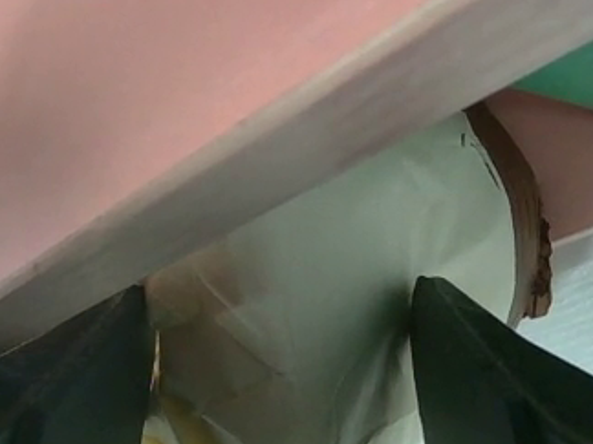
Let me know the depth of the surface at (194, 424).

It's roughly 12.7 centimeters from the lens.

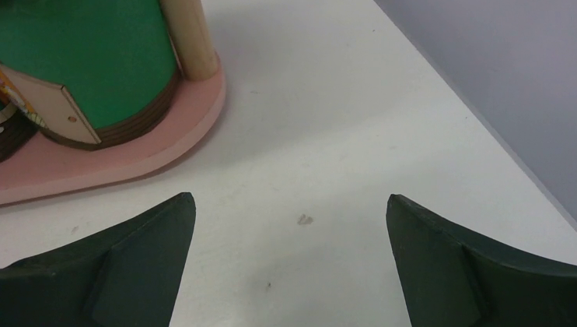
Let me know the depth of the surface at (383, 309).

It's roughly 21.1 centimeters from the lens.

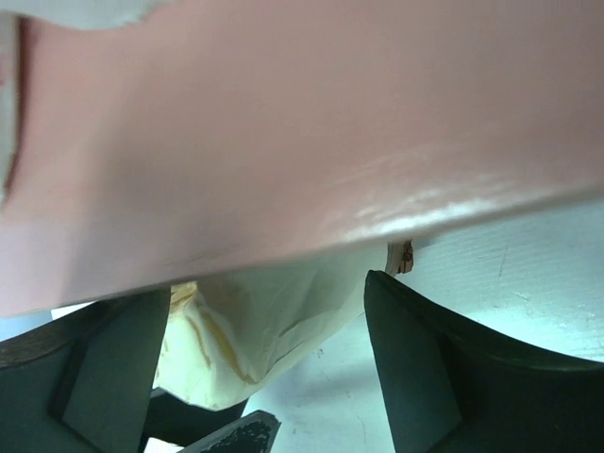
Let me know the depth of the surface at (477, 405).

It's roughly 7.2 centimeters from the lens.

